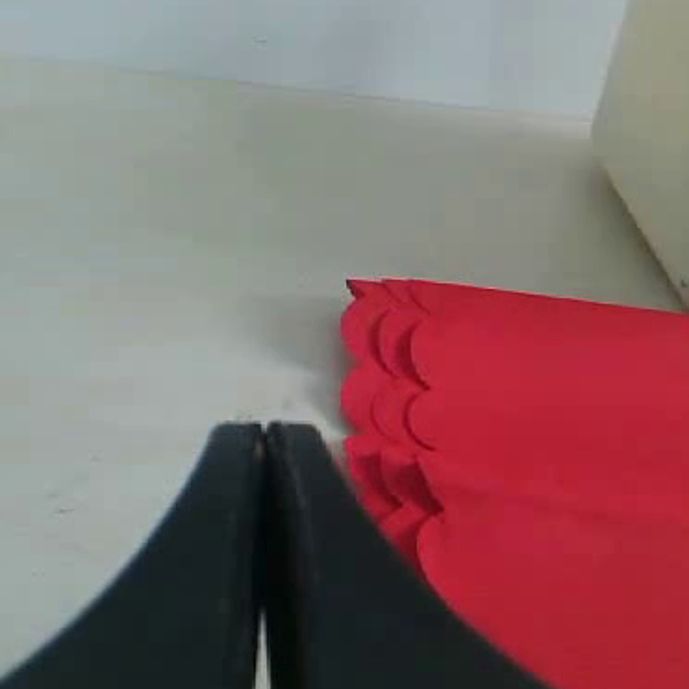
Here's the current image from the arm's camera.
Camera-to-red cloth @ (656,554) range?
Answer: The distance between the camera and the red cloth comes out to 326 mm.
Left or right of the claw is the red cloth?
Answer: Aligning the TCP with the red cloth requires a shift to the right.
